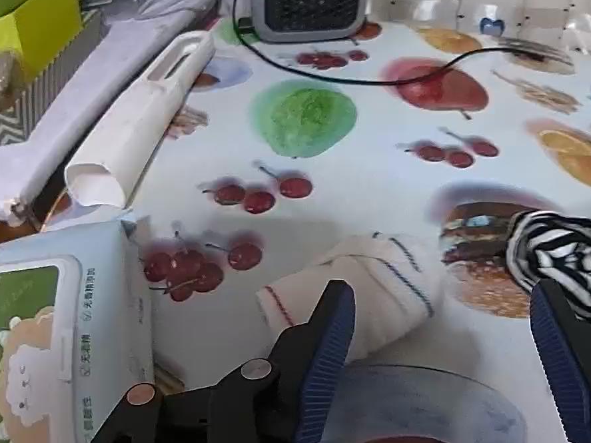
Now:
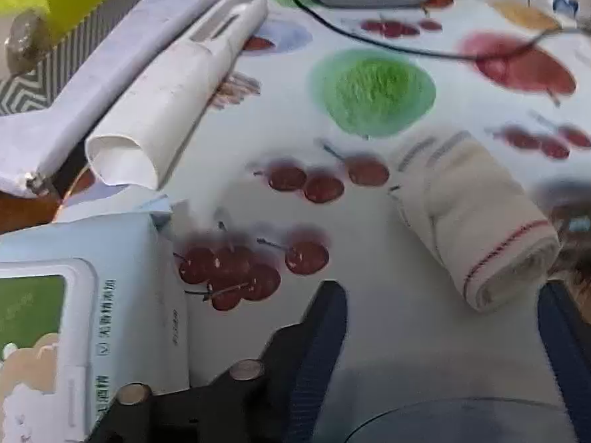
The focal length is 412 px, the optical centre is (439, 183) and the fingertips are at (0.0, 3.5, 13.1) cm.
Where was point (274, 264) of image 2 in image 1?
[219, 263]
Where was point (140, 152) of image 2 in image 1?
[110, 177]
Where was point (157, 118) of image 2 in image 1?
[122, 149]
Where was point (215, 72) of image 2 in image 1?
[169, 107]
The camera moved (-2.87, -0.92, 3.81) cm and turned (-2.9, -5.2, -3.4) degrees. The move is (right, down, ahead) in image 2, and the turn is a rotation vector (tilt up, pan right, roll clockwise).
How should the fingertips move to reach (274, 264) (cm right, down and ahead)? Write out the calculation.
In image 1: (219, 263)
Lens distortion: too large to triangulate
Depth ≈ 16.6 cm
Right of the camera ≈ -7.2 cm
Down from the camera ≈ 3.5 cm
From the fingertips = (right, down, depth) - fingertips = (-7.2, 3.5, 16.6) - (0.0, 3.5, 13.1) = (-7.2, 0.0, 3.5) cm
If I closed now, would that point be between the fingertips? no
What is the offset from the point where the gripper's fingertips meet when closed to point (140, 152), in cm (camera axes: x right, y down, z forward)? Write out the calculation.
In image 1: (110, 177)
Lens distortion: too large to triangulate
Depth ≈ 16.0 cm
Right of the camera ≈ -14.5 cm
Down from the camera ≈ -1.5 cm
From the fingertips = (right, down, depth) - fingertips = (-14.5, -1.5, 16.0) - (0.0, 3.5, 13.1) = (-14.5, -5.0, 2.9) cm
If I closed now, would that point be between the fingertips? no
